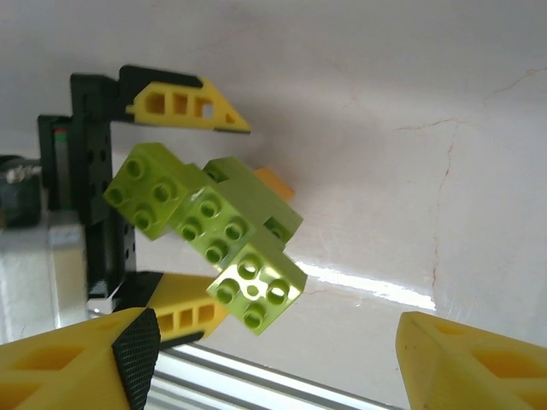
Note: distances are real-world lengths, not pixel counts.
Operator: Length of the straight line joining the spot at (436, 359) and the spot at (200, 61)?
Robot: Around 0.252 m, point to point.
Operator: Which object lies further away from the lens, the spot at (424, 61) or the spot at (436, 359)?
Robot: The spot at (424, 61) lies farther out.
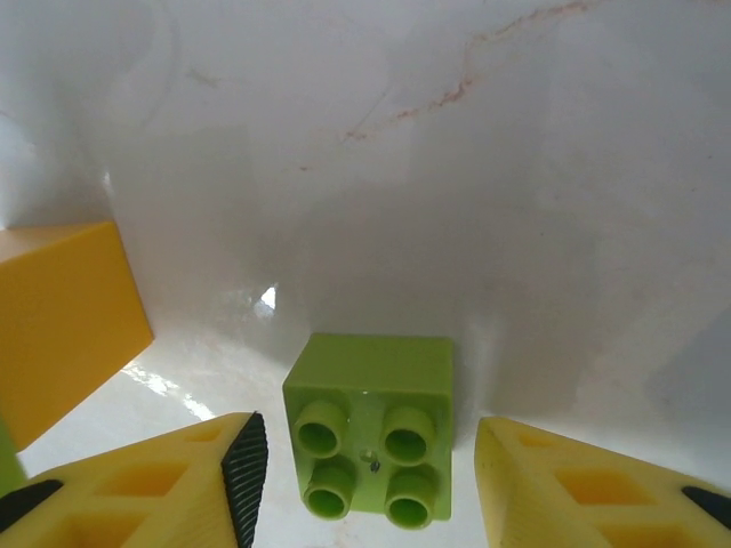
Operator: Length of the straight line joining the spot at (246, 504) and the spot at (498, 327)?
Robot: Around 0.059 m, point to point.
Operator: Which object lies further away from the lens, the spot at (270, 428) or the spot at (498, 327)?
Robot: The spot at (270, 428) lies farther out.
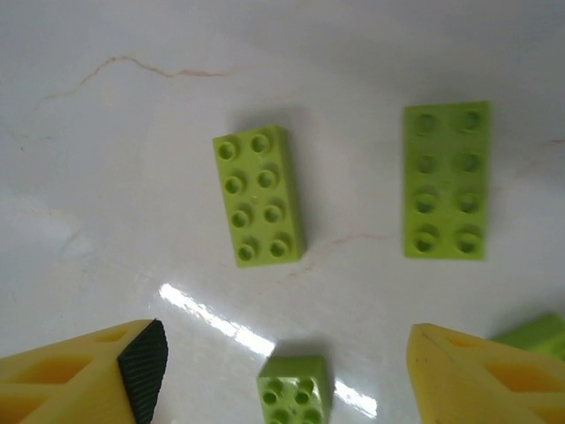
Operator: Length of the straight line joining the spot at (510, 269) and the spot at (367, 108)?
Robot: Around 0.097 m, point to point.
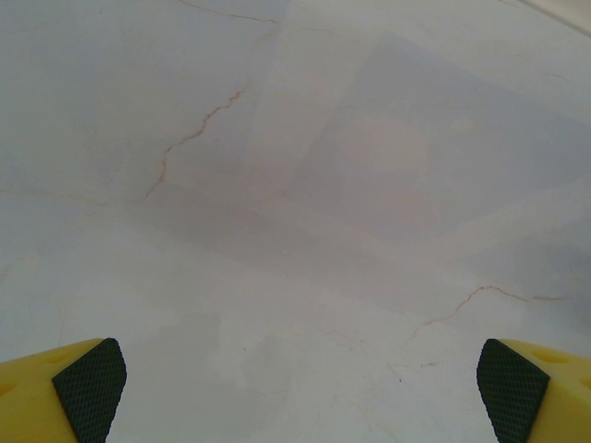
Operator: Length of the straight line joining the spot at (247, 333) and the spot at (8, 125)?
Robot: Around 0.173 m, point to point.
